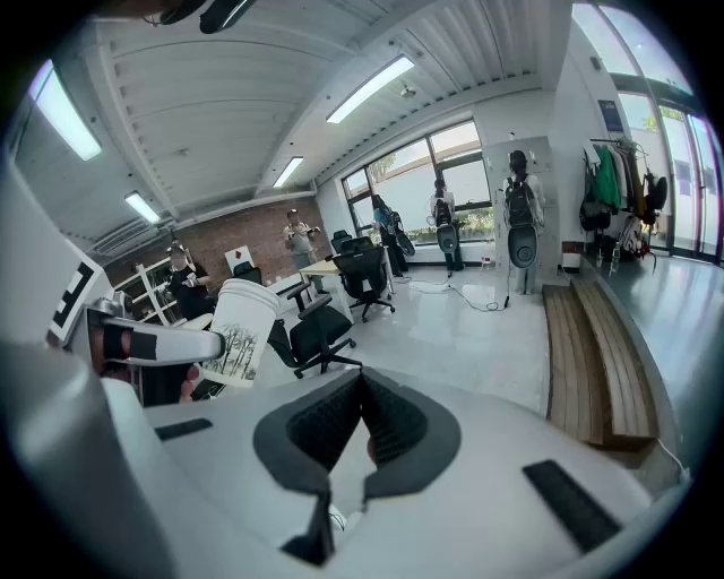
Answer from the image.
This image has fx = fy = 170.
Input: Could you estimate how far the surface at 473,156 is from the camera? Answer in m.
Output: Around 2.176m.
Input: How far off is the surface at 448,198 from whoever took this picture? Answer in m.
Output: Roughly 2.397m from the viewpoint.
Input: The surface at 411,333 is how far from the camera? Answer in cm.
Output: Estimated at 166.4cm.
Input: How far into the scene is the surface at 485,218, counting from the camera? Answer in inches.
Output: Close to 99.5in.
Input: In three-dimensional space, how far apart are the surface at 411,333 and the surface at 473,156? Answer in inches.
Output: approx 121.6in
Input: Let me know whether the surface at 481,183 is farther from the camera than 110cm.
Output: yes
